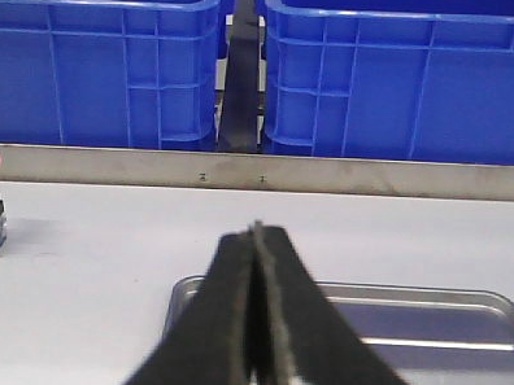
<question>how far should the hand go to the side and up or down to be in front of the grey tray near column 461, row 345
[cm]</question>
<answer>13.4 centimeters right and 21.6 centimeters down</answer>
<question>fingertips to the grey tray near column 461, row 345, forward component along the tool axis only, in cm?</question>
<answer>23.2 centimeters</answer>
